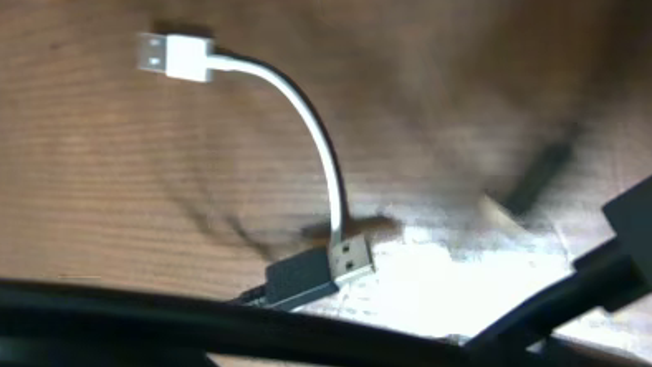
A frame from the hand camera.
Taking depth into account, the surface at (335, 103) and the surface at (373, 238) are 0.042 meters apart.
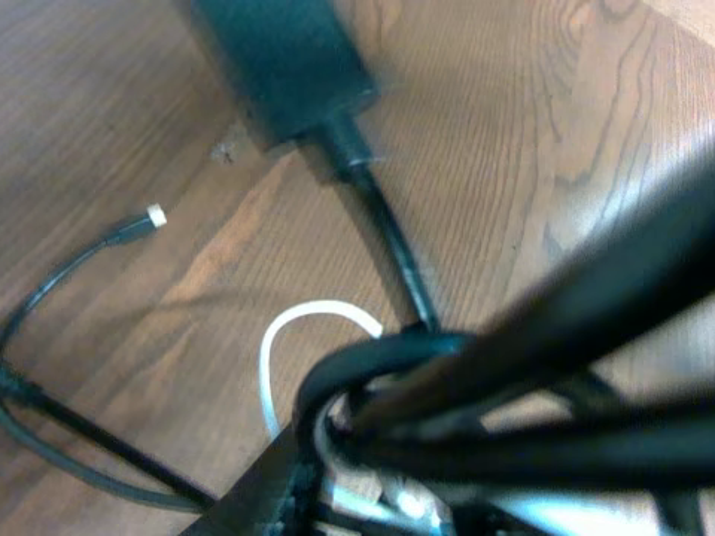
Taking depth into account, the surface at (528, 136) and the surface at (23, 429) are 0.399 meters apart.
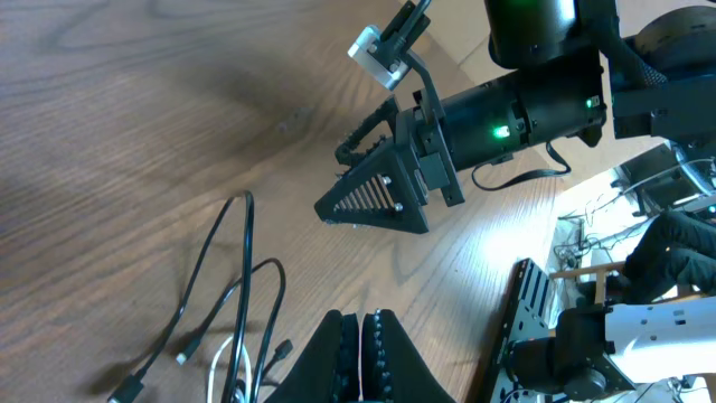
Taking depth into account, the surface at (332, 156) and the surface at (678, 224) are 1.720 meters apart.
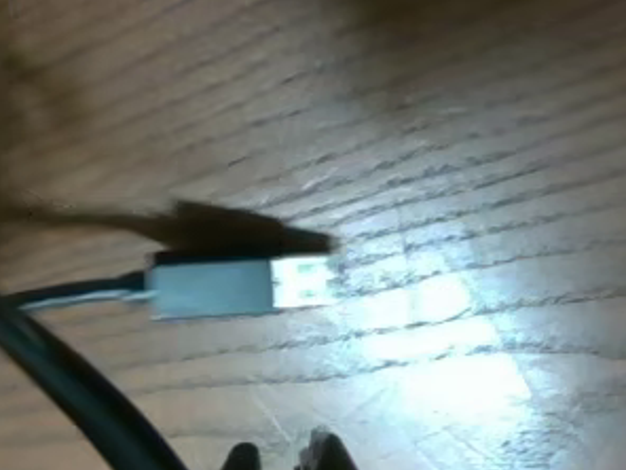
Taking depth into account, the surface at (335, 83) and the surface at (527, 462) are 0.101 meters apart.
